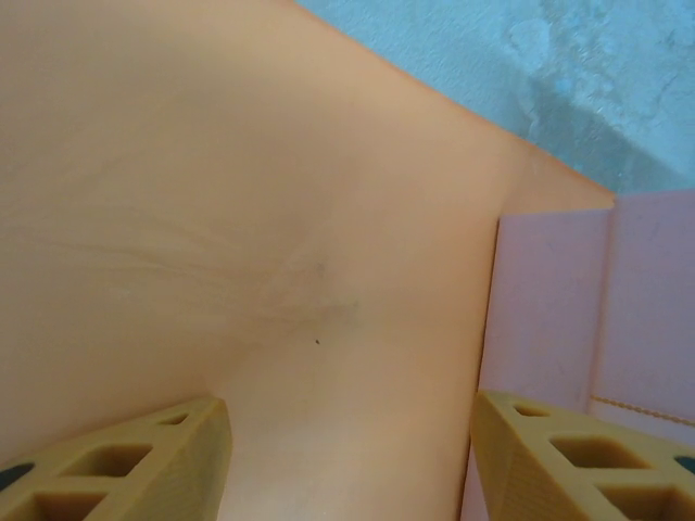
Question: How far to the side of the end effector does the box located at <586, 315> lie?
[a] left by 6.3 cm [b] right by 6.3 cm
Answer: [b] right by 6.3 cm

